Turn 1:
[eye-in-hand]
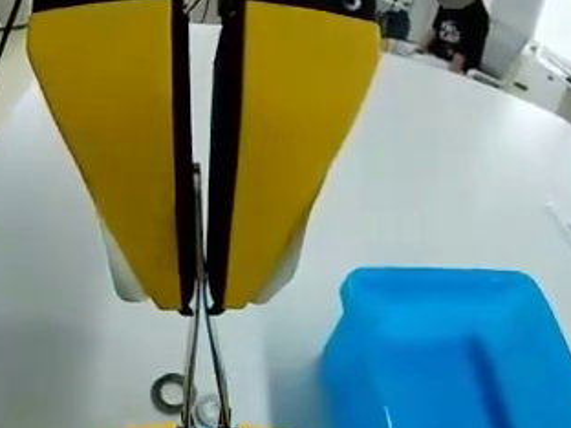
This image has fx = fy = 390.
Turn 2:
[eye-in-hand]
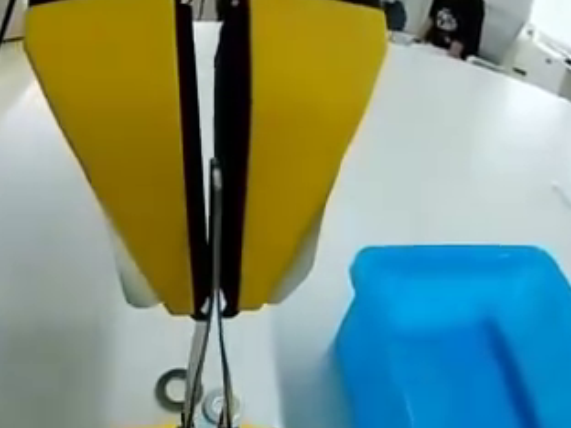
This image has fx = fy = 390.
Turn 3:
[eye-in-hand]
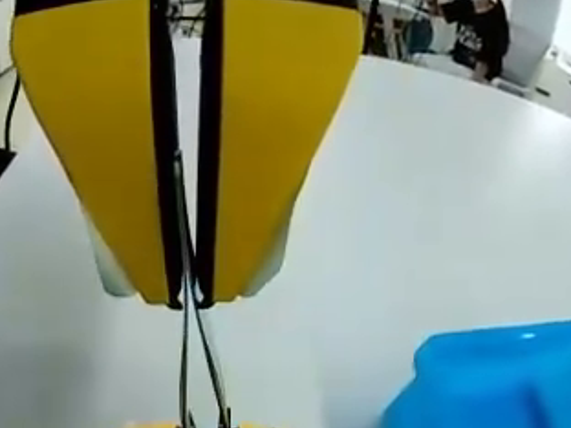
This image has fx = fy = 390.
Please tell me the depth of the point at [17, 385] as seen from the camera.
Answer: I'd say 0.129 meters.
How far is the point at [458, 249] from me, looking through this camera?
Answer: Looks like 0.259 meters.
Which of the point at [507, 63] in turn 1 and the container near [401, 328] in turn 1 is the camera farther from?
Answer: It would be the point at [507, 63] in turn 1.
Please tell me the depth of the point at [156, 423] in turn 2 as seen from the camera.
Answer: That's 0.127 meters.
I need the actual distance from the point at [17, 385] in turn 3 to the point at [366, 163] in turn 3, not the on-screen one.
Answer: They're about 0.299 meters apart.
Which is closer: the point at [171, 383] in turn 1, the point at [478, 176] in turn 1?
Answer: the point at [171, 383] in turn 1
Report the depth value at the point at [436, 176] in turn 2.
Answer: The camera is 0.308 meters from the point at [436, 176] in turn 2.
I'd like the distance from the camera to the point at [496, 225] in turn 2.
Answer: I'd say 0.273 meters.
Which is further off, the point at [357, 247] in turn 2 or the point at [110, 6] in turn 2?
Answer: I think the point at [357, 247] in turn 2.
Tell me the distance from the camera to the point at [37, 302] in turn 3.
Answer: Around 0.166 meters.
